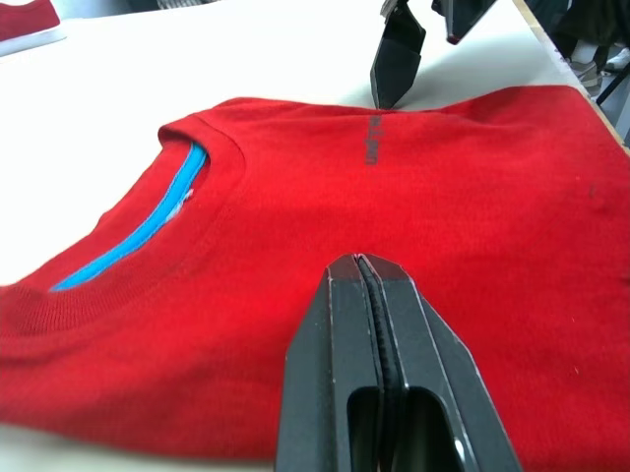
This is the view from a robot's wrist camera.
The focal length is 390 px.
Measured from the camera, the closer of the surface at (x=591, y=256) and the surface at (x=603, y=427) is the surface at (x=603, y=427).
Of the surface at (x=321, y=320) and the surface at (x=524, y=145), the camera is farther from the surface at (x=524, y=145).
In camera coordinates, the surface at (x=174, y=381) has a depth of 3.7 inches.
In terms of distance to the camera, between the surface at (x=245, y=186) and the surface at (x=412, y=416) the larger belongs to the surface at (x=245, y=186).
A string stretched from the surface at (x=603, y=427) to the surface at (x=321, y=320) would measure 2.6 inches.
